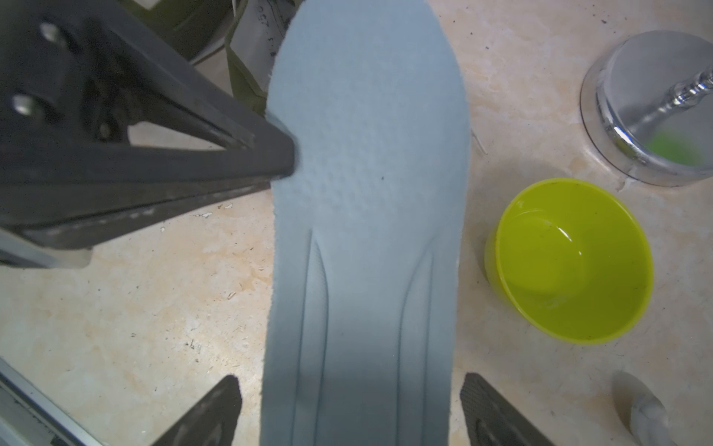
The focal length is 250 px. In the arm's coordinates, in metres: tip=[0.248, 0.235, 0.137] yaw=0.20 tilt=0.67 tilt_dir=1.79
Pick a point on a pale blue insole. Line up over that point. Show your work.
Pale blue insole: pixel (366, 192)
Going straight down, the gripper lands at: (354, 378)
Error right in the picture ≈ 0.004 m
Error up in the picture ≈ 0.062 m
Picture right, in the arm's axes = (cos(yaw), sin(yaw)) = (cos(0.20), sin(0.20)) = (0.980, 0.199)
Picture up, in the arm's axes = (-sin(yaw), cos(yaw)) = (-0.199, 0.980)
Move = error right × picture right + error up × picture up = 0.004 × (0.980, 0.199) + 0.062 × (-0.199, 0.980) = (-0.008, 0.062) m
New position = tip + move = (0.248, 0.235) + (-0.008, 0.062) = (0.240, 0.297) m
Distance to move = √((-0.008)² + 0.062²) = 0.063 m
Lined up before moving (within 0.02 m)? 0.063 ≥ 0.02, so no
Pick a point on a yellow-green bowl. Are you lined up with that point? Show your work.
Yellow-green bowl: pixel (571, 262)
Going straight down, the gripper lands at: (354, 378)
Error right in the picture ≈ 0.189 m
Error up in the picture ≈ 0.056 m
Picture right, in the arm's axes = (cos(yaw), sin(yaw)) = (cos(0.20), sin(0.20)) = (0.980, 0.199)
Picture up, in the arm's axes = (-sin(yaw), cos(yaw)) = (-0.199, 0.980)
Move = error right × picture right + error up × picture up = 0.189 × (0.980, 0.199) + 0.056 × (-0.199, 0.980) = (0.174, 0.092) m
New position = tip + move = (0.248, 0.235) + (0.174, 0.092) = (0.422, 0.327) m
Distance to move = √(0.174² + 0.092²) = 0.197 m
Lined up (within 0.02 m)? 0.197 ≥ 0.02, so no
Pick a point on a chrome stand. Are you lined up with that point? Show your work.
Chrome stand: pixel (648, 108)
Going straight down, the gripper lands at: (354, 378)
Error right in the picture ≈ 0.264 m
Error up in the picture ≈ 0.184 m
Picture right, in the arm's axes = (cos(yaw), sin(yaw)) = (cos(0.20), sin(0.20)) = (0.980, 0.199)
Picture up, in the arm's axes = (-sin(yaw), cos(yaw)) = (-0.199, 0.980)
Move = error right × picture right + error up × picture up = 0.264 × (0.980, 0.199) + 0.184 × (-0.199, 0.980) = (0.222, 0.233) m
New position = tip + move = (0.248, 0.235) + (0.222, 0.233) = (0.470, 0.468) m
Distance to move = √(0.222² + 0.233²) = 0.322 m
Lined up (within 0.02 m)? 0.322 ≥ 0.02, so no
